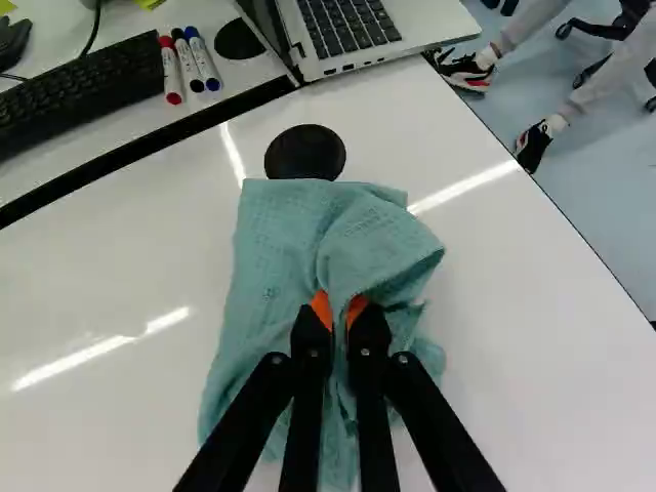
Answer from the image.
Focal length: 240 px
Q: Please identify which of the towel located at (278, 257) and the spot at pixel (134, 181) is nearest the camera.
A: The towel located at (278, 257).
Q: The towel located at (278, 257) and the laptop located at (354, 31): distance? Measure in centimetres.
A: 30.6cm.
Q: In terms of distance from the camera, does the spot at pixel (155, 421) exceed the laptop located at (354, 31)?
A: No.
Q: How distant is the round black disc located at (305, 153) from the keyboard located at (83, 91)? Measure in centimetres.
A: 29.3cm.
Q: Say how far the spot at pixel (85, 203) is from the spot at pixel (299, 139). Measure in centimetres.
A: 25.2cm.
Q: If you measured straight from the spot at pixel (134, 181) to the spot at pixel (455, 65) with a ruler, what would you get? Measure in centimetres.
A: 153.7cm.
Q: Say whether the round black disc located at (305, 153) is located less than 60cm from the camera that shot this.
A: Yes.
Q: Depth estimate for the keyboard located at (83, 91), please. Measure in centimetres.
A: 28.9cm.
